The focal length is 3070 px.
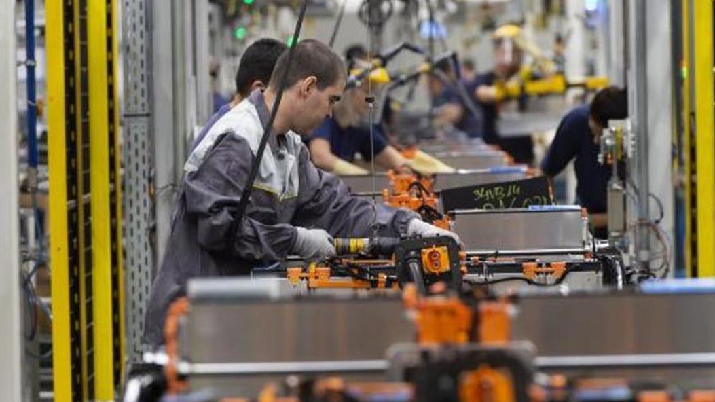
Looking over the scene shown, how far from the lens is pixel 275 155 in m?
9.81

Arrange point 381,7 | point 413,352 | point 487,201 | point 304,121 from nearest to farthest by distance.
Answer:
point 413,352
point 304,121
point 487,201
point 381,7

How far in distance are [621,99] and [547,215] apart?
6.50 meters

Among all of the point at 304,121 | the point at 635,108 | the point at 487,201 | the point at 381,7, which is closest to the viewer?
the point at 304,121

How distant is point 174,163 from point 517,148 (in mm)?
14268

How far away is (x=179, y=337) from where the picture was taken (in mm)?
5816

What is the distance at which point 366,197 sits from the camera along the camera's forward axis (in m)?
11.6

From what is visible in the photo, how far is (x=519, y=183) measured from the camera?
38.8 ft

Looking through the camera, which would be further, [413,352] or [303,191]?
[303,191]

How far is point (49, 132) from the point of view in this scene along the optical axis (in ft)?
36.8

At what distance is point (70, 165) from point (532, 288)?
2.80 meters

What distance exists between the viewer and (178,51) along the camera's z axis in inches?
563

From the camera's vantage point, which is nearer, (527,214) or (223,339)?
(223,339)

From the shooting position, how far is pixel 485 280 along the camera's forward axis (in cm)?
948

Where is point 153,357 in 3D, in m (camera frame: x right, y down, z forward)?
(-0.42, 0.32, 6.32)

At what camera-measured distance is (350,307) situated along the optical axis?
581cm

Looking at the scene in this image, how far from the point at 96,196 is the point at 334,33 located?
84.7 inches

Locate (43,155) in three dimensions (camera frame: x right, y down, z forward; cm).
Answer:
(-179, -26, 1751)

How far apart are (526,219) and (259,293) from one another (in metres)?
4.56

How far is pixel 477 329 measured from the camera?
5506mm

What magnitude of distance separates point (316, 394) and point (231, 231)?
12.6 ft

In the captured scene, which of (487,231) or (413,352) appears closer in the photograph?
(413,352)

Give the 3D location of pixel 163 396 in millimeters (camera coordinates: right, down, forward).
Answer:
(-361, 364, 5717)
